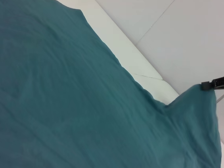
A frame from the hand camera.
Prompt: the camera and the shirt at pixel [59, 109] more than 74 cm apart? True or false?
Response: false

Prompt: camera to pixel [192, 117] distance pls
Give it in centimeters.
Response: 59.9 cm

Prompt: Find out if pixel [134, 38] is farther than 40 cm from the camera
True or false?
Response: true

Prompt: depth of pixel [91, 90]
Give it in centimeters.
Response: 46.1 cm

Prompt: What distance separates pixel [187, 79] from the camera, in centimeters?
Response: 87.0 cm

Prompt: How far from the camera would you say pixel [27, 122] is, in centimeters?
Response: 29.3 cm

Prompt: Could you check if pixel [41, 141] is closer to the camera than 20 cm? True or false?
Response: false

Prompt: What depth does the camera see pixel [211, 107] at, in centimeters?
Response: 59.1 cm

